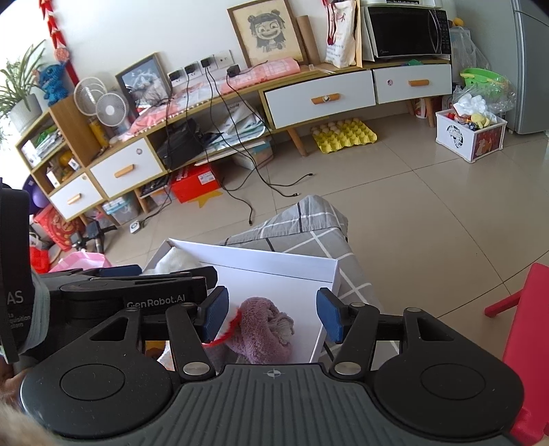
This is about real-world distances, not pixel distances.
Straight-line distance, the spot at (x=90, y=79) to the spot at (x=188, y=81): 54.2 cm.
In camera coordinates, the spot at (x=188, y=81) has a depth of 97.7 cm.
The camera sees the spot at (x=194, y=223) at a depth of 104.1 cm.
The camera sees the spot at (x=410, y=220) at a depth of 72.7 cm.
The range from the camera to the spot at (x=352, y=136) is 111.4 cm.
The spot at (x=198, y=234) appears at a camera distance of 98.5 cm.
